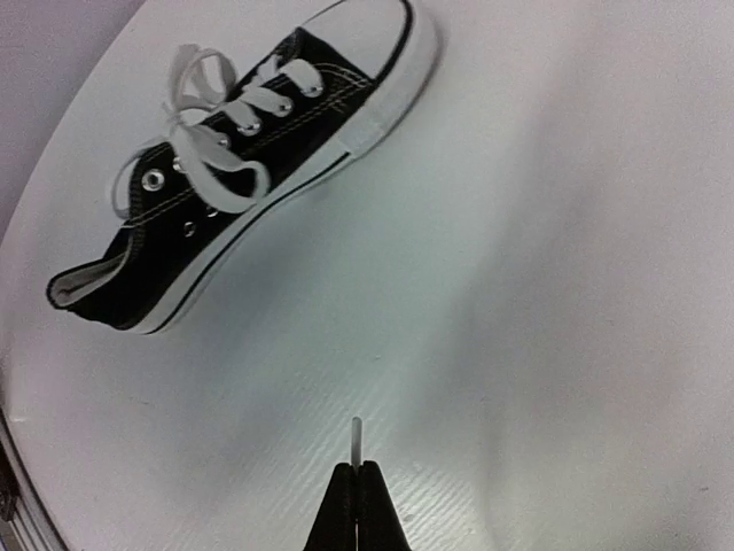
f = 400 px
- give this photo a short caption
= black canvas sneaker on a white surface
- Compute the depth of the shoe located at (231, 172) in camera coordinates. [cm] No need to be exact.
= 15
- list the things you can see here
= a sneaker with white laces, a pale surface with a curved edge, and a dark pointed gripper.
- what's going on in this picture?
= a black and white lace-up sneaker lies on its side on a pale surface, with the dark tip of a gripper poking in from the bottom.
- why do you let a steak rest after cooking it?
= resting helps the meat hold on to its juices when you cut it.
